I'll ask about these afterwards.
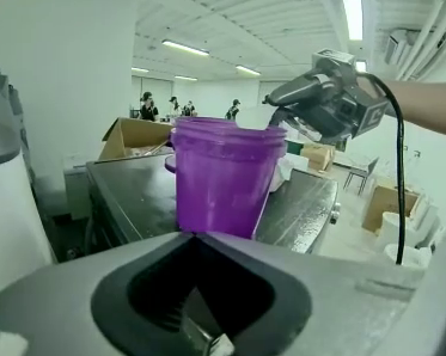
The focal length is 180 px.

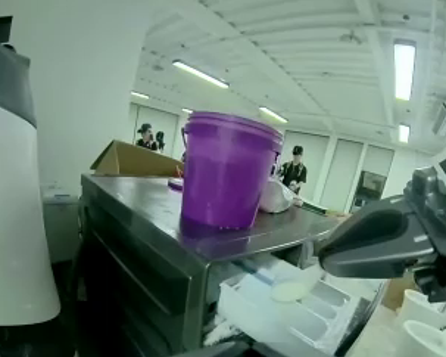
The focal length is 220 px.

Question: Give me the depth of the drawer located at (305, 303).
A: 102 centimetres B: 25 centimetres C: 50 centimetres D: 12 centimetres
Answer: B: 25 centimetres

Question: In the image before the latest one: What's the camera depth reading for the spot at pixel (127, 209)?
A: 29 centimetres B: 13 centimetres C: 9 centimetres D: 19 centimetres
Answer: A: 29 centimetres

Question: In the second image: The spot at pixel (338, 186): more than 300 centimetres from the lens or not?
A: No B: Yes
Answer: B: Yes

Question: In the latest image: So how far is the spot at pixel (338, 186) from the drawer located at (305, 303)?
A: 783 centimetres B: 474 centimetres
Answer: B: 474 centimetres

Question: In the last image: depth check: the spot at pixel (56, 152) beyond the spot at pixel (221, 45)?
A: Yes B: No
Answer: B: No

